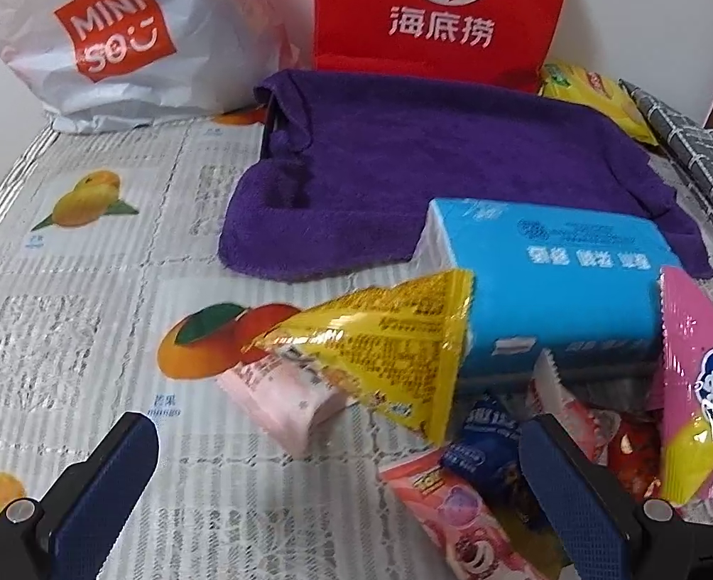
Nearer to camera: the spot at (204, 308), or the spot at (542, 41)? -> The spot at (204, 308).
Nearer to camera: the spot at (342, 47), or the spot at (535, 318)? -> The spot at (535, 318).
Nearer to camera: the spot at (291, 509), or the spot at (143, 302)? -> The spot at (291, 509).
